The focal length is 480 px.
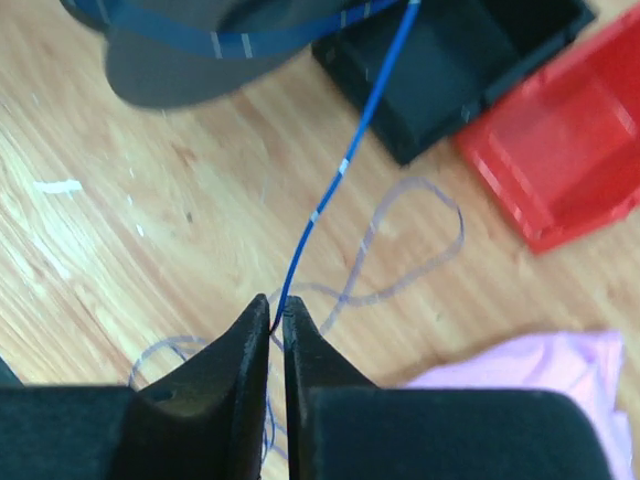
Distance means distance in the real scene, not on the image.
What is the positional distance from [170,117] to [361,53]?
17.1 centimetres

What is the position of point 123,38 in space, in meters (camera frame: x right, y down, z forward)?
(-0.100, -0.103, 0.237)

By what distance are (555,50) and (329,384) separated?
365mm

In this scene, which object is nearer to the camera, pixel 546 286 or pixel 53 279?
pixel 53 279

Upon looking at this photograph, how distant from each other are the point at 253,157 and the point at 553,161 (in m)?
0.269

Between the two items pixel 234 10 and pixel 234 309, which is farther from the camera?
pixel 234 309

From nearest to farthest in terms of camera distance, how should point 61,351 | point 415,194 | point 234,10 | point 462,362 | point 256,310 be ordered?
point 256,310
point 234,10
point 61,351
point 462,362
point 415,194

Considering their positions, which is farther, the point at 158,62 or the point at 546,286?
the point at 546,286

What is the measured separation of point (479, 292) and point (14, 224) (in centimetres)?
37.9

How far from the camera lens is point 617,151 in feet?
1.470

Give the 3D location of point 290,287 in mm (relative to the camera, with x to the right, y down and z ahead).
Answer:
(-24, 38, 383)

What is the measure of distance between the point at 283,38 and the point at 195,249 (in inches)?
6.71

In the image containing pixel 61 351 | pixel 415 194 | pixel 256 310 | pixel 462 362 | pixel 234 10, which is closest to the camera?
pixel 256 310

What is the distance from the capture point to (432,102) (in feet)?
1.375

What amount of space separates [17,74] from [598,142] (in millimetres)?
504

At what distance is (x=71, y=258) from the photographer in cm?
35.5

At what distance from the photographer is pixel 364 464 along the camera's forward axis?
0.101 ft

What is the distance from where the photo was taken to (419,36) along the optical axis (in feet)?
1.391

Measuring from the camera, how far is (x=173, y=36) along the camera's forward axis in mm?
256

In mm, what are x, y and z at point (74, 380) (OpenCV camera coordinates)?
(-185, 106, 346)

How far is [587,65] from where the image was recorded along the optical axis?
44.6cm

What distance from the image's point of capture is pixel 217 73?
1.021ft

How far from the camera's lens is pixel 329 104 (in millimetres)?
405
